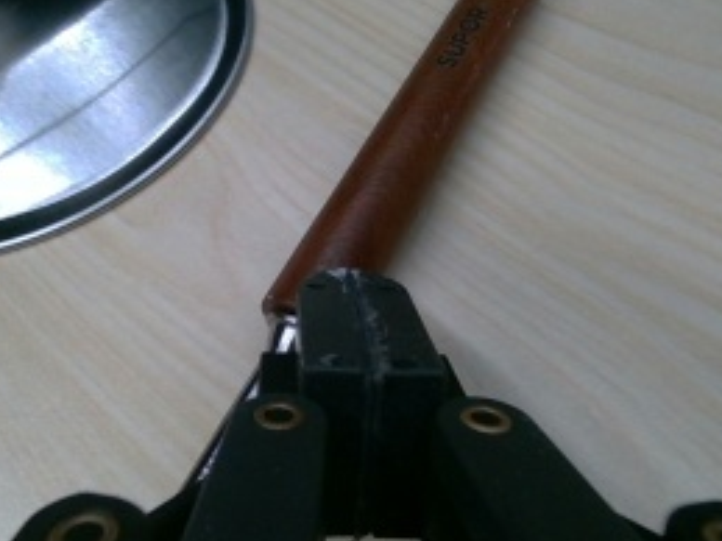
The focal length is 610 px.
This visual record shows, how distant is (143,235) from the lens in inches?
5.30

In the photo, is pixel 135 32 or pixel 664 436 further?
pixel 135 32

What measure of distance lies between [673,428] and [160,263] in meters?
0.11

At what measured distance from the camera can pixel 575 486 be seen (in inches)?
2.39

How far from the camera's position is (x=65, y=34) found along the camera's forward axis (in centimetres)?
15.8

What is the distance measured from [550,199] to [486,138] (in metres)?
0.02

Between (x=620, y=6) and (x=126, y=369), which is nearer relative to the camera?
(x=126, y=369)

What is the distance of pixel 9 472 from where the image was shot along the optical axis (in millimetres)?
108

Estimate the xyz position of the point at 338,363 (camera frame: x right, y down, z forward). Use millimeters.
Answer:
(-3, 12, 75)

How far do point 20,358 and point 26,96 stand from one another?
7.3cm

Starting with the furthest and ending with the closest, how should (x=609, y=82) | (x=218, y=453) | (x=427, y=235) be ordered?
(x=609, y=82) > (x=427, y=235) > (x=218, y=453)

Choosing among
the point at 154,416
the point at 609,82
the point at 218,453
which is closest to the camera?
the point at 218,453

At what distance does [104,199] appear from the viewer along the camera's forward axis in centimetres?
13.8

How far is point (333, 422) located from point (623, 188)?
98 millimetres

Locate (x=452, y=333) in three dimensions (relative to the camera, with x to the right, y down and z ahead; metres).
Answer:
(0.018, 0.013, 0.125)

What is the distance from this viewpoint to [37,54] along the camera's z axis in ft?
0.51

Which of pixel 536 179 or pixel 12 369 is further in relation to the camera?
pixel 536 179

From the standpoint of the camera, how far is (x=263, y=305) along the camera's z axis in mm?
114

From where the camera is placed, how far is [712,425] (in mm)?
116

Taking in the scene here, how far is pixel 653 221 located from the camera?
13.8 cm

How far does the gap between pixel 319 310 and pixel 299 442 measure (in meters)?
0.03

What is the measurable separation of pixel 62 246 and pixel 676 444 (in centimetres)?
13.1

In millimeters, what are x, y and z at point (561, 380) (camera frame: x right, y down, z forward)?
(37, 21, 120)
